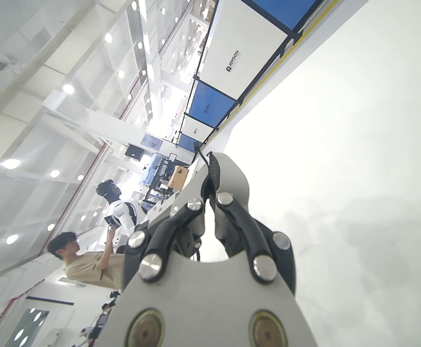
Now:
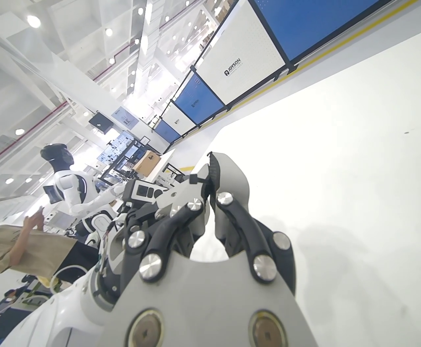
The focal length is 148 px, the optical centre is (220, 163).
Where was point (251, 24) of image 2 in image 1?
[239, 11]
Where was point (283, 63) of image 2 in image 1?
[285, 35]
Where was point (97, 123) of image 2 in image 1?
[131, 153]
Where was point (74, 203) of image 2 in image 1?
[129, 226]
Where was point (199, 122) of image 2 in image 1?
[216, 125]
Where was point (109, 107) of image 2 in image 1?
[136, 137]
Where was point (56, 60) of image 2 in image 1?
[89, 112]
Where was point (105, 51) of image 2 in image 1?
[122, 91]
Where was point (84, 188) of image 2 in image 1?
[134, 212]
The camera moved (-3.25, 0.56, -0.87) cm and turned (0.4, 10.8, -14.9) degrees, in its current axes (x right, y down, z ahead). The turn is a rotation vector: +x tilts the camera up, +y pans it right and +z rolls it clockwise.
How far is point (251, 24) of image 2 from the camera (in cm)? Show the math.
Same point in image 1: (239, 11)
Lens distortion: small
Corrected for the turn = (239, 11) rotated by (-0.4, -10.8, 14.9) degrees = (248, 24)
Shift in x = 248 - 251 = -3 px, too small to triangulate
Estimated depth ≈ 169.7 cm
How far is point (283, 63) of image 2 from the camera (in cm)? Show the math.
Same point in image 1: (285, 35)
Lens distortion: small
Corrected for the turn = (285, 35) rotated by (-0.4, -10.8, 14.9) degrees = (281, 62)
Shift in x = 281 - 283 = -2 px, too small to triangulate
Estimated depth ≈ 184.4 cm
